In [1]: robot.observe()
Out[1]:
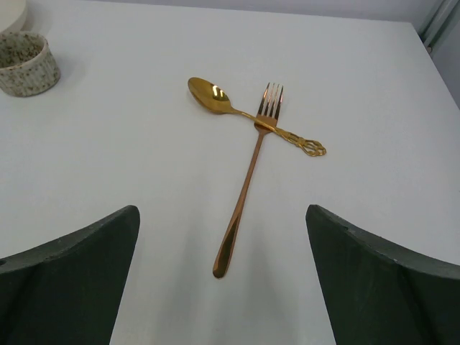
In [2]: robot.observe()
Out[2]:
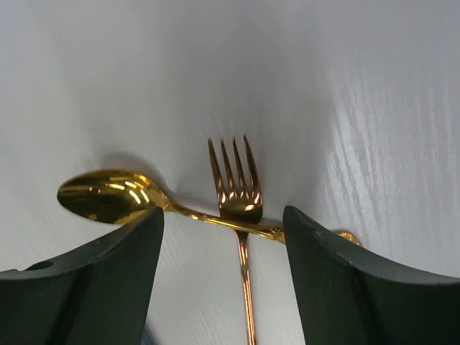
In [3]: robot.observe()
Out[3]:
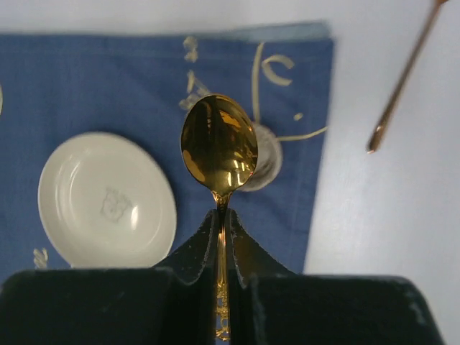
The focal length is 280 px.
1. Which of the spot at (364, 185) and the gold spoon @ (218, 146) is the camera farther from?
The spot at (364, 185) sits farther back.
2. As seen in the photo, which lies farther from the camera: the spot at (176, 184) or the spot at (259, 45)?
The spot at (176, 184) is farther.
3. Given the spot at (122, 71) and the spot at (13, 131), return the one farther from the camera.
The farther one is the spot at (13, 131).
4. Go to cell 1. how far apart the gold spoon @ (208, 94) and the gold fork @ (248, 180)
Just about 104 mm.
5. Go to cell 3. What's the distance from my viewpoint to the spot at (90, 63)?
The depth is 347 mm.
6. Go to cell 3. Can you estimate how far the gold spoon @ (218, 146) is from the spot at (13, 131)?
roughly 403 mm
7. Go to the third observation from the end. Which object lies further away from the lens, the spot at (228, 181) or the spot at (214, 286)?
The spot at (228, 181) is the farther one.
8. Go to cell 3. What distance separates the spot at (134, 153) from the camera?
Estimated at 343 mm.
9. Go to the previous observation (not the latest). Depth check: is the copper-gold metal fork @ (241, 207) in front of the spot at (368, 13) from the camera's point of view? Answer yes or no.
No.
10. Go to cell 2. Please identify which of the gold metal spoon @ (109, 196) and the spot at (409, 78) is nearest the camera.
That would be the spot at (409, 78).
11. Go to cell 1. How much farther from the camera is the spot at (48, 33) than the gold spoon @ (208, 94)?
That's about 86 mm.
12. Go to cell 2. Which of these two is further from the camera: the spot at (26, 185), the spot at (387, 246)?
Farther: the spot at (26, 185)
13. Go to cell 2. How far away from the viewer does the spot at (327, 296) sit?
Maybe 87 mm.
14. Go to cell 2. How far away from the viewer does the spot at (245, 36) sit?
121 mm or so.
